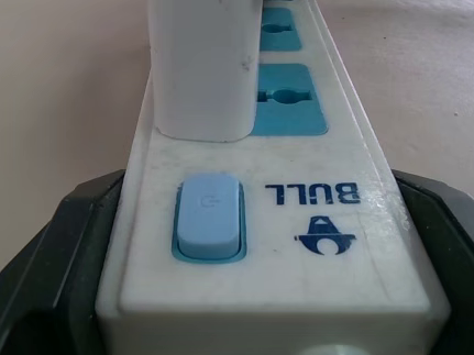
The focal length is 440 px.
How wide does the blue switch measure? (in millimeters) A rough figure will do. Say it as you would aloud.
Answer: twelve millimetres
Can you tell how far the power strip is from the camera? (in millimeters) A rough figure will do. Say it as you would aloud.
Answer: seventy-seven millimetres
